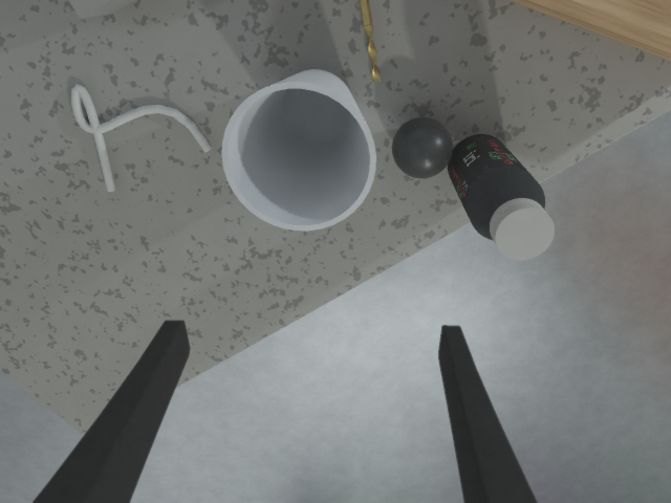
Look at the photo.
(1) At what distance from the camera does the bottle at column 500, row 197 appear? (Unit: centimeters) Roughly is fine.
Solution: 26
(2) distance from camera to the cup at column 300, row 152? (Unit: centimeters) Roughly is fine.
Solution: 33
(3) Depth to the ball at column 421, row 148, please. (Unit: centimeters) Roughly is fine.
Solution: 31
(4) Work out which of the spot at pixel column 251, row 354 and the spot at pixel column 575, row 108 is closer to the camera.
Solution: spot at pixel column 575, row 108
